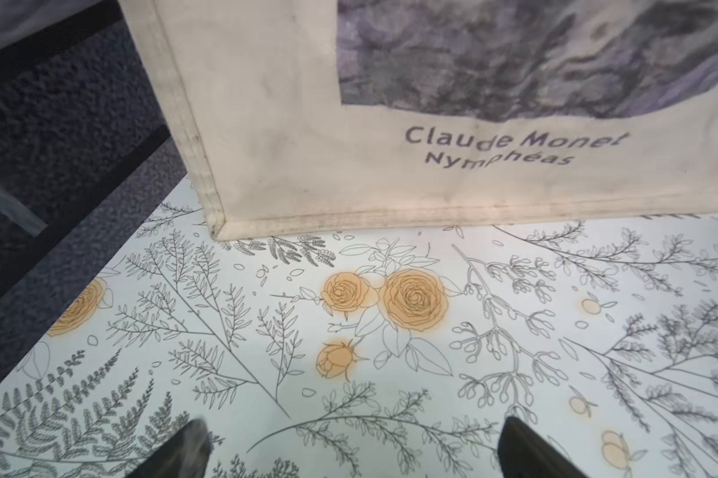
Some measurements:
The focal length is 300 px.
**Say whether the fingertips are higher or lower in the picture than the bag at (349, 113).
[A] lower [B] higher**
A

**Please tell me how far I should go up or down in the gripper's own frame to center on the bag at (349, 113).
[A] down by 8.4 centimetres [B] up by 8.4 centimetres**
B

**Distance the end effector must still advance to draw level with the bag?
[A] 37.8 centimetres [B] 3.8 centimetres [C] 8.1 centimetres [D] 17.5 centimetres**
C

